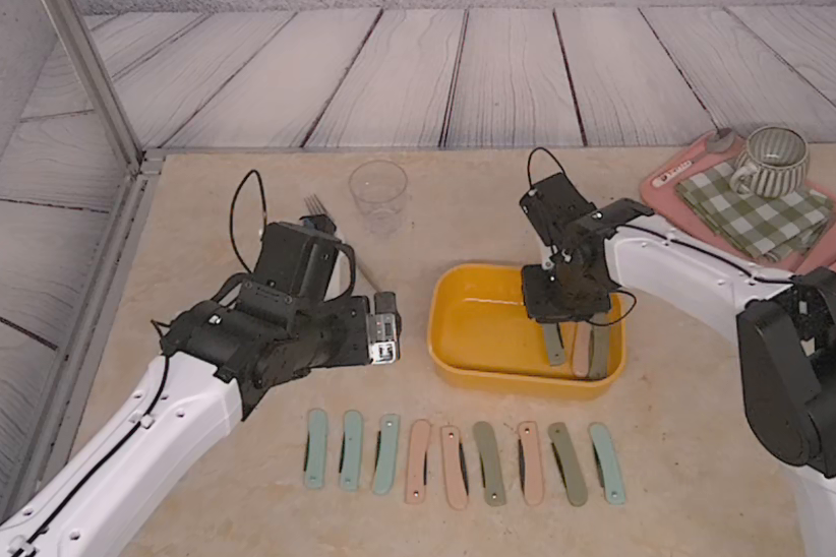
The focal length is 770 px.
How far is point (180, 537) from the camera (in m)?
0.85
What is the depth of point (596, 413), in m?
0.95
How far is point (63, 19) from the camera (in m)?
1.05
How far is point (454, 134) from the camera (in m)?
1.25
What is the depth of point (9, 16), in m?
0.96
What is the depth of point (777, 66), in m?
1.16
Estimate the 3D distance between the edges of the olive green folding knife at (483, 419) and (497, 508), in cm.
10.3
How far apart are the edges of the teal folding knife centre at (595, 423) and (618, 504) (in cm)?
9.4
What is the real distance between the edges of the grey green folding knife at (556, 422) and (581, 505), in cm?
9.6
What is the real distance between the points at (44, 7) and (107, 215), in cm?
33.6
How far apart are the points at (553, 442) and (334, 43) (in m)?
0.63
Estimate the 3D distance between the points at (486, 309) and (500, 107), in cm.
34.5
